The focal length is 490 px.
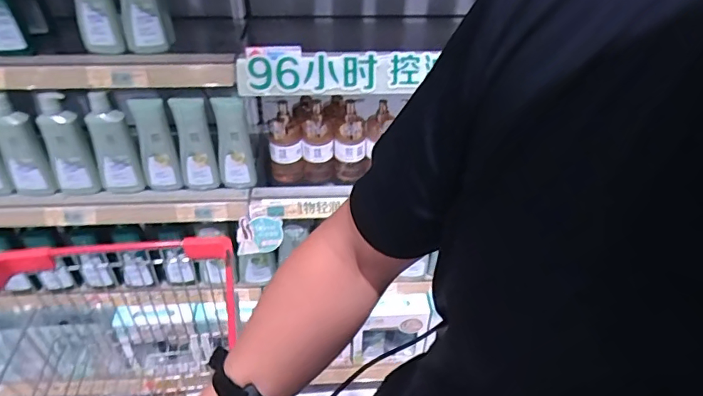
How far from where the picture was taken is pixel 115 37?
3.294 feet

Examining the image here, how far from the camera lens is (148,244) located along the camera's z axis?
83.7 cm

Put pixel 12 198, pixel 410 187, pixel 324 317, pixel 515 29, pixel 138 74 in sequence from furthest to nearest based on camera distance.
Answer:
pixel 12 198
pixel 138 74
pixel 324 317
pixel 410 187
pixel 515 29

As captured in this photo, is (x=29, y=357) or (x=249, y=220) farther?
(x=29, y=357)

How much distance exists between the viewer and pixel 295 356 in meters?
0.416

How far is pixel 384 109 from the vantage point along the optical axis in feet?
3.638

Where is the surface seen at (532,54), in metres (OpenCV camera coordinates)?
(0.091, -0.072, 0.247)

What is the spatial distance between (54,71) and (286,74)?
1.542 feet

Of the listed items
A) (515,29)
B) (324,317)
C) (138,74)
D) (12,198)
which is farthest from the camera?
(12,198)

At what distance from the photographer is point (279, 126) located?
1.089 meters

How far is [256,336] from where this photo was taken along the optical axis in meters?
0.419

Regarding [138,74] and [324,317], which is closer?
[324,317]

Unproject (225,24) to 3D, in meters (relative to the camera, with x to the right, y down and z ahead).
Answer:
(-0.311, -0.428, 1.201)

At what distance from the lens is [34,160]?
3.511 feet

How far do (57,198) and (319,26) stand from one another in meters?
0.745

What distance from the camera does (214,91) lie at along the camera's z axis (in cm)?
103.0

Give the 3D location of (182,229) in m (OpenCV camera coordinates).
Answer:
(-0.390, 0.072, 1.126)

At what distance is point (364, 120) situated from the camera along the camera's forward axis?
1.107m

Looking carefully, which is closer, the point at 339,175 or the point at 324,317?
the point at 324,317

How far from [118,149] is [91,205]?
158 mm

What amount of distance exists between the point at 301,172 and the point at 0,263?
61.2 cm

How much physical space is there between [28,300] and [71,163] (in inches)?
17.55

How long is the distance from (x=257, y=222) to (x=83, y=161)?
1.315 ft
